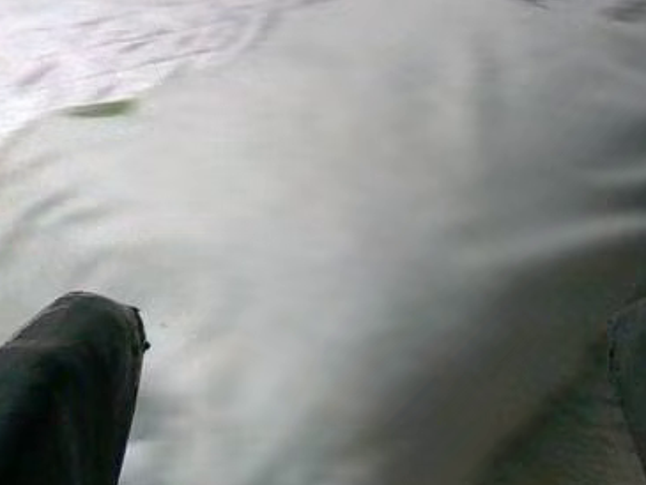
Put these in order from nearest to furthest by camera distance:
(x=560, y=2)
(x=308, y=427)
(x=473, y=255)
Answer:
(x=308, y=427) → (x=473, y=255) → (x=560, y=2)

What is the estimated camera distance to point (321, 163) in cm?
31.1

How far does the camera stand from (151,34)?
881 mm

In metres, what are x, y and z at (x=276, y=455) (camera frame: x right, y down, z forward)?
(-0.015, 0.072, 0.241)

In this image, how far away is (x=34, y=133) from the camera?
0.412 metres

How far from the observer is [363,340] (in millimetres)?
255

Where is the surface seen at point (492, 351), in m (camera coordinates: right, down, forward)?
(0.068, 0.043, 0.284)

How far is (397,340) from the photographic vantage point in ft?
0.847

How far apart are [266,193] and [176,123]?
0.085 metres

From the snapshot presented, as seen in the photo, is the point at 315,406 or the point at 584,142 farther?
the point at 584,142

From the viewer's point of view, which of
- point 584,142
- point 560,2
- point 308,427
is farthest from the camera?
point 560,2

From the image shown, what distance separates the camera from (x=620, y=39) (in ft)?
1.356

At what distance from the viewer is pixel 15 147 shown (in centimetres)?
41.3

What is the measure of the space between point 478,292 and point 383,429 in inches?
2.71

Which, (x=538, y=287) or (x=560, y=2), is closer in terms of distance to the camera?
(x=538, y=287)

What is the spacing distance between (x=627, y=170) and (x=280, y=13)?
25.75 inches

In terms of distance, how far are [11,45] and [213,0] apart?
10.38 inches

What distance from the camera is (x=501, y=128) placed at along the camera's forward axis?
33.7 cm

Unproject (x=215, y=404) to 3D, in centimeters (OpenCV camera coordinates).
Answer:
(-3.8, 5.8, 25.5)

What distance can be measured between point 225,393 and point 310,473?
1.66 inches

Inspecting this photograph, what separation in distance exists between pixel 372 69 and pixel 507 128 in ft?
0.242

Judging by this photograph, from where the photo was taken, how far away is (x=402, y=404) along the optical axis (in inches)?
9.97

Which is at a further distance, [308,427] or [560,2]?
[560,2]
